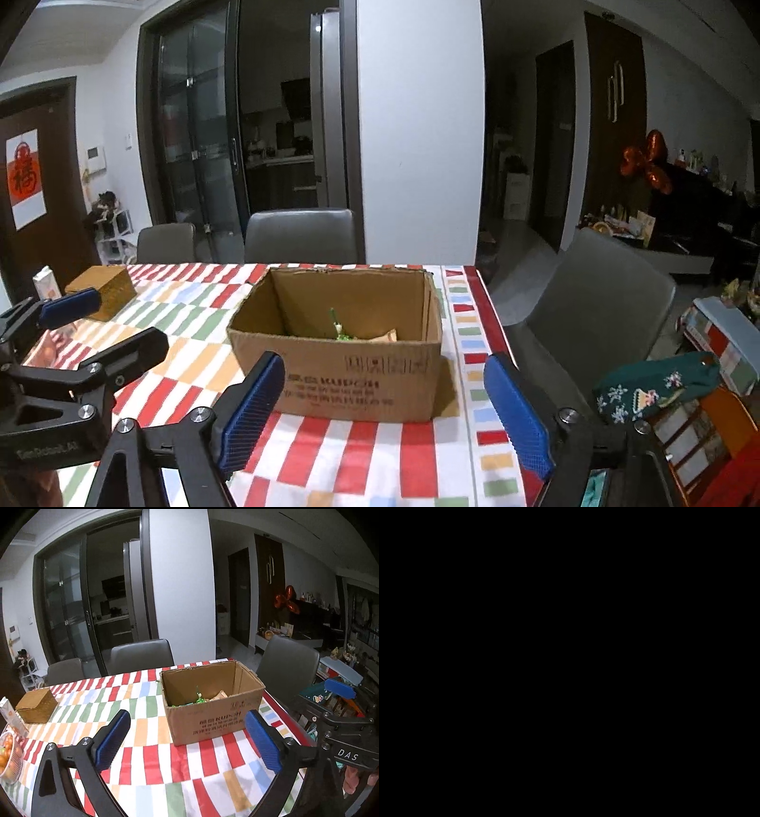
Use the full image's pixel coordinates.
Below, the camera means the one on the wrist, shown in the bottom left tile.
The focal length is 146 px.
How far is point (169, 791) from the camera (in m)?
0.23
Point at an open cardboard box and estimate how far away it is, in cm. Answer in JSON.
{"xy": [220, 717], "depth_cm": 31.3}
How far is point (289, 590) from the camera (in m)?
1.93
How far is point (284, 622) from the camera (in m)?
2.22
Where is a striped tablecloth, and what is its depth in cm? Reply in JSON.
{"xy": [147, 715], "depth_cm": 45.4}
